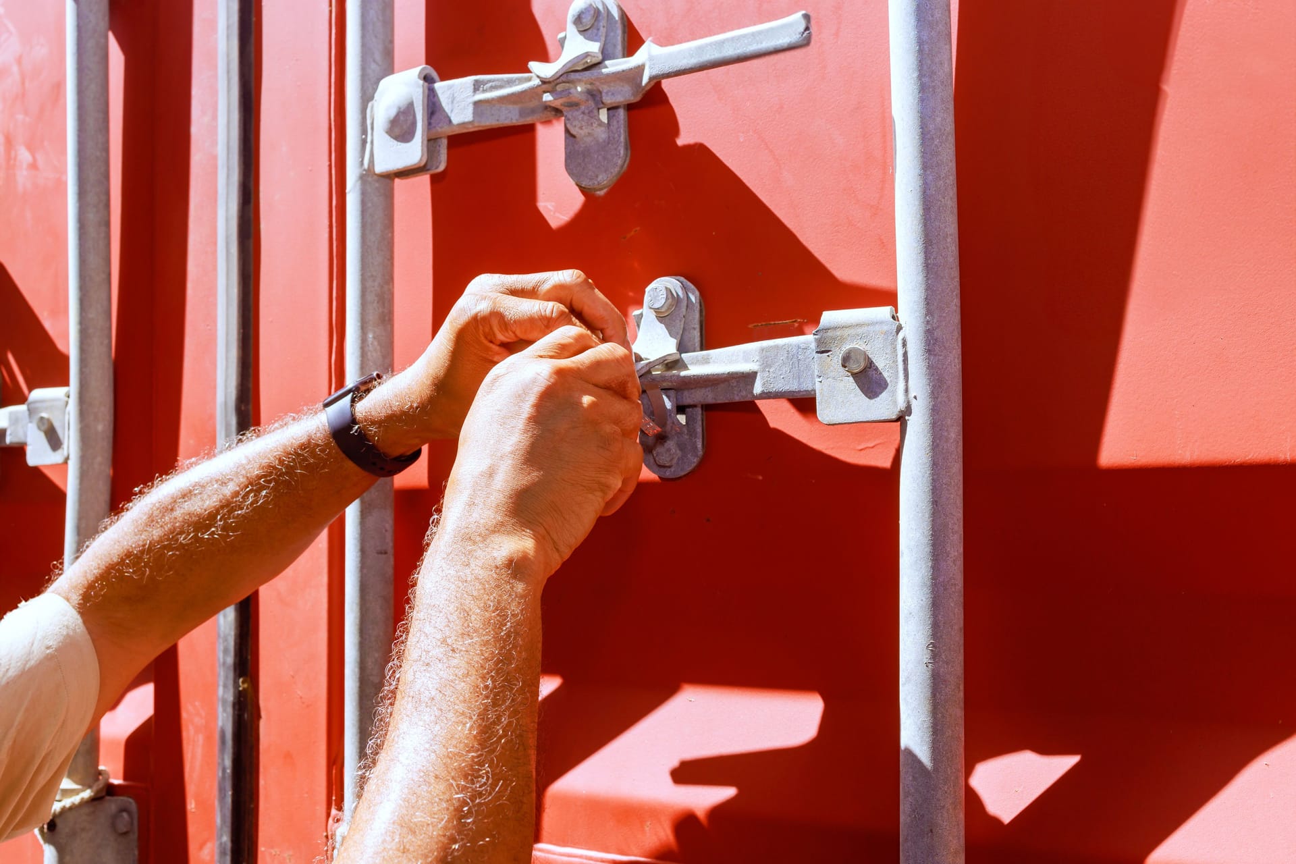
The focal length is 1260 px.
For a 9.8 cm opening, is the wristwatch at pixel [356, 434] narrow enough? yes
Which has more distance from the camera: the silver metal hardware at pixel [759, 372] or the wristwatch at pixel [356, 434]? the wristwatch
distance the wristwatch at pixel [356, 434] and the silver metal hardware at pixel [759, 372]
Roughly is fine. roughly 29 cm
